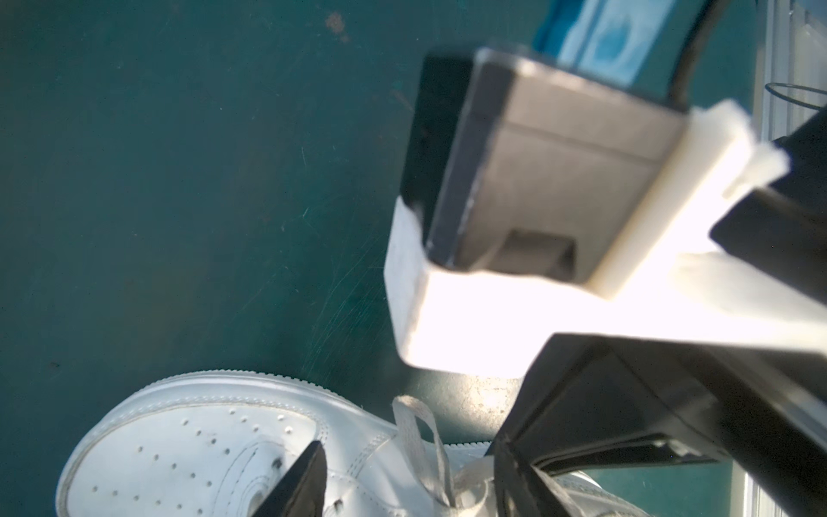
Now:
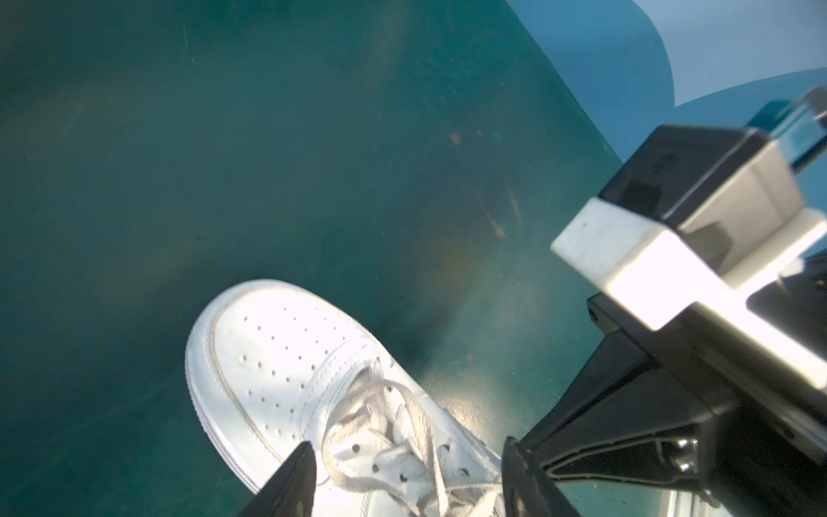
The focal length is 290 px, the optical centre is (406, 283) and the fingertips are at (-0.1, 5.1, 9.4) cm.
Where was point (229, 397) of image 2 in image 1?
out of view
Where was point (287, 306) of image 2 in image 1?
[142, 445]
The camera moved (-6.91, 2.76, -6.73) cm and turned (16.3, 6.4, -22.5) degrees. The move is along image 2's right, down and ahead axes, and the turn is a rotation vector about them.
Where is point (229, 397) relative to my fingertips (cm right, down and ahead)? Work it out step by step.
In image 1: out of view, so can't triangulate
Estimated depth ~ 13.7 cm
Right of the camera ~ -8.4 cm
Down from the camera ~ 5.0 cm
Offset = (right, down, depth) - fingertips = (-8.4, 5.0, 13.7) - (-0.1, 5.1, 9.4) = (-8.3, -0.1, 4.3) cm
Would the fingertips close on that exact spot? no
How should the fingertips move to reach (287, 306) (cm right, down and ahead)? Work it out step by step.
In image 1: (142, 445)
Lens distortion: small
With the camera's turn undone = (142, 445) rotated by (-16.3, -6.4, 22.5) degrees = (-63, 435)
Disparity in x = -63 - 287 = -350 px
Pixels from centre = -63 - 406 = -469 px
Depth = (focal length * move right - pixels from centre * move ahead) / disparity = (290 * (-6.91) - (-469) * (-6.73)) / (-350) = (-2003.9 - 3156.37) / (-350) = -5160.27 / (-350) = 14.7 cm
Right of the camera = (x - centre x) * depth / focal length = (287 - 406) * 14.7 / 290 = -6.0 cm
Down from the camera = (y - centre y) * depth / focal length = (306 - 283) * 14.7 / 290 = 1.2 cm
Offset = (right, down, depth) - fingertips = (-6.0, 1.2, 14.7) - (-0.1, 5.1, 9.4) = (-5.9, -3.9, 5.3) cm
Would the fingertips close on that exact spot? no
